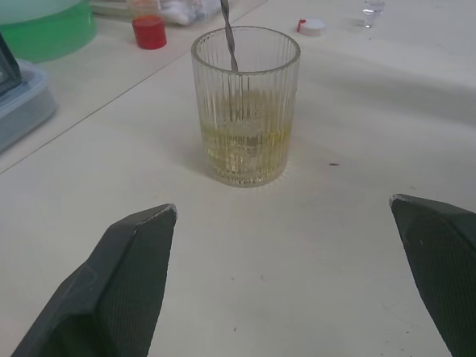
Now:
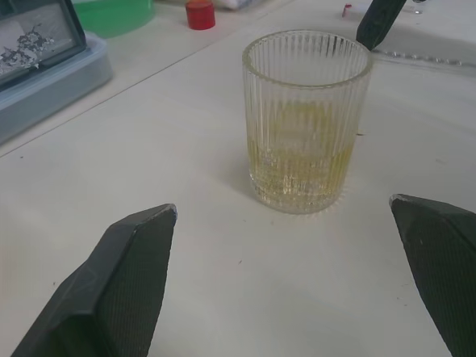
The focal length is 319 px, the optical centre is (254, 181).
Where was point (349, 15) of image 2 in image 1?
[304, 31]
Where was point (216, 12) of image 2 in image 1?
[166, 29]
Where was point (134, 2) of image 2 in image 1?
[72, 20]
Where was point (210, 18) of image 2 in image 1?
[161, 36]
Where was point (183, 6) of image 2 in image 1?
[129, 23]
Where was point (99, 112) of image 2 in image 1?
[46, 156]
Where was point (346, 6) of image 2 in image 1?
[300, 22]
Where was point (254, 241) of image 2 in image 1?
[247, 303]
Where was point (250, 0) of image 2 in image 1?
[202, 16]
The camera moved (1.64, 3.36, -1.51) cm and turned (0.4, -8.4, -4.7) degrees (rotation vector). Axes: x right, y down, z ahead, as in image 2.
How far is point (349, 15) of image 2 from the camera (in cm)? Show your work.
In image 1: (304, 31)
Lens distortion: small
With the camera's turn undone = (304, 31) rotated by (-0.4, 8.4, 4.7) degrees = (366, 35)
Shift in y = 35 − 15 = 20 px
Pixels from centre = 35 − 181 = -146 px
Depth = (focal length × move down − pixels from centre × move ahead) / shift = (319 × 3.36 − (-146) × (-1.51)) / 20 = (1071.84 − 220.46) / 20 = 851.38 / 20 = 42.6 cm
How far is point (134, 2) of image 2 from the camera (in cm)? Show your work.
In image 1: (72, 20)
Lens distortion: small
With the camera's turn undone = (72, 20) rotated by (-0.4, 8.4, 4.7) degrees = (142, 22)
Shift in y = 22 − 2 = 20 px
Pixels from centre = 22 − 181 = -159 px
Depth = (focal length × move down − pixels from centre × move ahead) / shift = (319 × 3.36 − (-159) × (-1.51)) / 20 = (1071.84 − 240.09) / 20 = 831.75 / 20 = 41.6 cm
